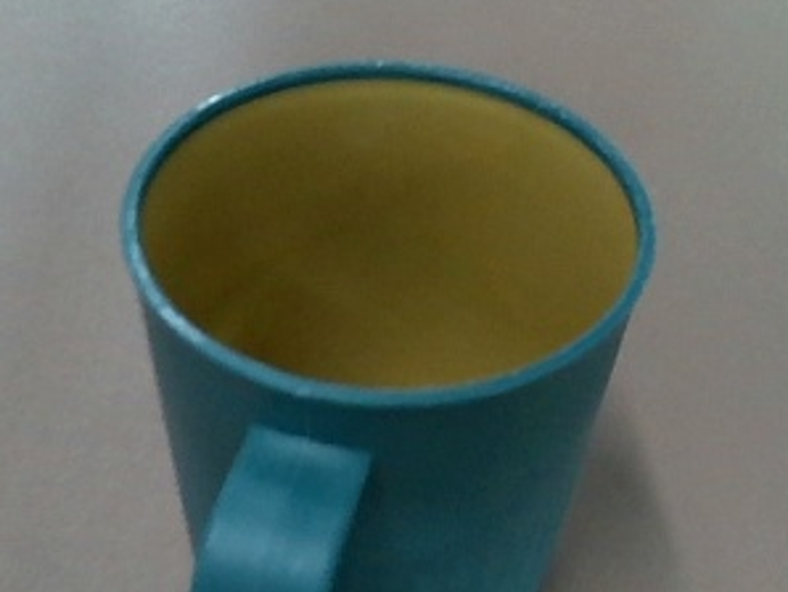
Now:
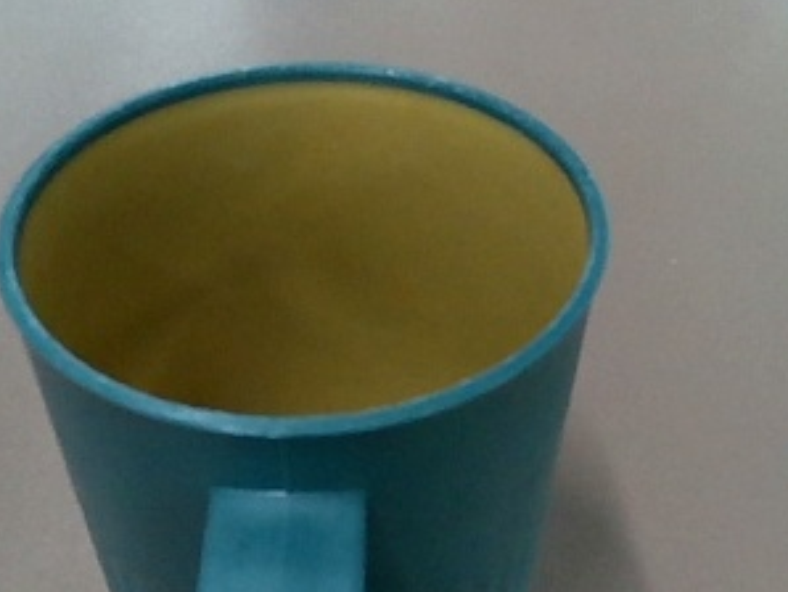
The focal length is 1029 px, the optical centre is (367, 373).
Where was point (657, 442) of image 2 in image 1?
[641, 352]
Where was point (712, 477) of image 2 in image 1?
[690, 381]
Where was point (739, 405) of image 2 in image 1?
[713, 319]
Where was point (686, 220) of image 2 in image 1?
[667, 152]
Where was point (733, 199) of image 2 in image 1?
[710, 132]
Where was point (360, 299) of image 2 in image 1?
[390, 226]
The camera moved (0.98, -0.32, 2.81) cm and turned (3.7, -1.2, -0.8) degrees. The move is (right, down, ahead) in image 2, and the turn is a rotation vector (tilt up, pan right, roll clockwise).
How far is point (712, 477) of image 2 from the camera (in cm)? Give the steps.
Match in image 1: (690, 381)
Lens distortion: small
Without the rotation = (690, 381) rotated by (-3.7, 1.2, 0.8) degrees = (714, 453)
Shift in y = 453 - 477 = -24 px
Pixels from centre = 453 - 373 = 80 px
Depth = (focal length * move down - pixels from centre * move ahead) / shift = (1029 * (-0.32) - 80 * 2.81) / (-24) = (-329.28 - 224.8) / (-24) = -554.08 / (-24) = 23.1 cm
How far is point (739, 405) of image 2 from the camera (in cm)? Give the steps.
Match in image 1: (713, 319)
Lens distortion: small
Without the rotation = (713, 319) rotated by (-3.7, 1.2, 0.8) degrees = (737, 390)
Shift in y = 390 - 405 = -15 px
Pixels from centre = 390 - 373 = 17 px
Depth = (focal length * move down - pixels from centre * move ahead) / shift = (1029 * (-0.32) - 17 * 2.81) / (-15) = (-329.28 - 47.77) / (-15) = -377.05 / (-15) = 25.1 cm
